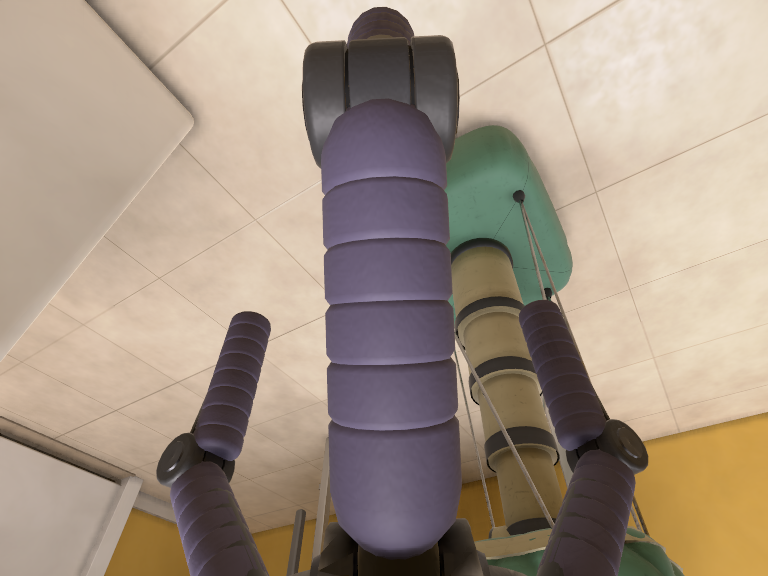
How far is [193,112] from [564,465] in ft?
5.249

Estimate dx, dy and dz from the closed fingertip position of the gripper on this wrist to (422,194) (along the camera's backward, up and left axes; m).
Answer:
(0.090, -0.002, -0.002)

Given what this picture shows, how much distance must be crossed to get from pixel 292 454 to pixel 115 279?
1350 millimetres

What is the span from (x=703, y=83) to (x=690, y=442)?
178.7cm

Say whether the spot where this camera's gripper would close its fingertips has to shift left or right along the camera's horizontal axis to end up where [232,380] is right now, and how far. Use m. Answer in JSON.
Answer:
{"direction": "left", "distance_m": 0.047}

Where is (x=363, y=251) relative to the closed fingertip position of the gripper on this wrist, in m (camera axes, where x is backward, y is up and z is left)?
(0.091, -0.008, 0.004)

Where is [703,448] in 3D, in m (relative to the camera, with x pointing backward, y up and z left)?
(-2.060, -0.762, -1.518)

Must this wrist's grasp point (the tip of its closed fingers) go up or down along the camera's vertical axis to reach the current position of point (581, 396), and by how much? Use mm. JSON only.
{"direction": "down", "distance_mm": 41}

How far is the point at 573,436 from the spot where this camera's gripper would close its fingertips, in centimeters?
7.2

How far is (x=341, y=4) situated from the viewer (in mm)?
938

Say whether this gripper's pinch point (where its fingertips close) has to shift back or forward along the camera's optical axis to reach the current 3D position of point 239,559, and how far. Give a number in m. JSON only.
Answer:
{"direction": "back", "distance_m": 0.043}

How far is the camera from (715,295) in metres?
1.512

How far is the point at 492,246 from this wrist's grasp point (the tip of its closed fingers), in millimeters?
1005

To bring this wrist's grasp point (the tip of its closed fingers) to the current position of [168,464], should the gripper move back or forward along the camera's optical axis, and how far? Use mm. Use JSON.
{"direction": "back", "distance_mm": 18}

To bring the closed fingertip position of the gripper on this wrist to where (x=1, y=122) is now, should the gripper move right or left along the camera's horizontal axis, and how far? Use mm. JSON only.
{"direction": "left", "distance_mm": 590}

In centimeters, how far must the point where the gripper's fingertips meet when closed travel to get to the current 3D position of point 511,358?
76.6

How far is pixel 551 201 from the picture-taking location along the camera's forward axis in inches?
45.33

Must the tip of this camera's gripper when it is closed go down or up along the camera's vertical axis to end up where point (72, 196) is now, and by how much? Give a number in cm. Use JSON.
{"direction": "up", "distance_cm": 14.1}

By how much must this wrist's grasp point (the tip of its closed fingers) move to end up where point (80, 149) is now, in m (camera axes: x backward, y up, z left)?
(-0.637, 0.235, 0.541)

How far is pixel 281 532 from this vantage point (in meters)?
3.105
